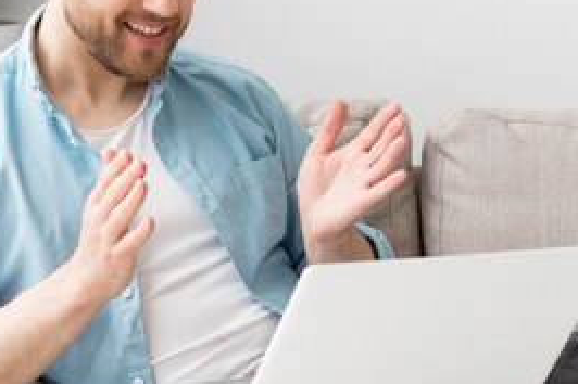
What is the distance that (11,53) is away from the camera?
2.38 metres

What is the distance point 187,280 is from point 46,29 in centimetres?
35

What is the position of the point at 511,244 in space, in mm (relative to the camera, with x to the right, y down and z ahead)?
(307, 72, 2689)

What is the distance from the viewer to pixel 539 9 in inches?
131

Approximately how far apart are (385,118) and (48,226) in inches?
16.3

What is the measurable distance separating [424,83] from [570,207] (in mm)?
734

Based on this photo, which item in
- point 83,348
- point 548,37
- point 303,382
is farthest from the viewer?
point 548,37

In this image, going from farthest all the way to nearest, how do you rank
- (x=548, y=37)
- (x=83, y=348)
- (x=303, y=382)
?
(x=548, y=37)
(x=83, y=348)
(x=303, y=382)

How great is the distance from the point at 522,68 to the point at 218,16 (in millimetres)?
530

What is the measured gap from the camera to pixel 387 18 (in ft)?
11.0

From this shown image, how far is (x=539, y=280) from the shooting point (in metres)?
1.96

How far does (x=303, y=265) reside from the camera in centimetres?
248

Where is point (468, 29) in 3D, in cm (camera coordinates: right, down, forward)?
(31, -28, 335)

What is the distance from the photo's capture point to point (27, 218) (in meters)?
2.28

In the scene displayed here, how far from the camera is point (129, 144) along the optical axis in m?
2.38

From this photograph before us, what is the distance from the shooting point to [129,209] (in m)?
2.03

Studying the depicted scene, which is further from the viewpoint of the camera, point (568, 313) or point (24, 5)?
point (24, 5)

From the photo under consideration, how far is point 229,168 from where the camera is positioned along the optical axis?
2406 millimetres

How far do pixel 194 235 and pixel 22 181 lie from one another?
22 centimetres

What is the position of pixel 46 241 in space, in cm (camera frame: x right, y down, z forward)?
(-28, 6, 228)

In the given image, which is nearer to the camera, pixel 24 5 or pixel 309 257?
pixel 309 257

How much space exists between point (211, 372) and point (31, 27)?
48 cm
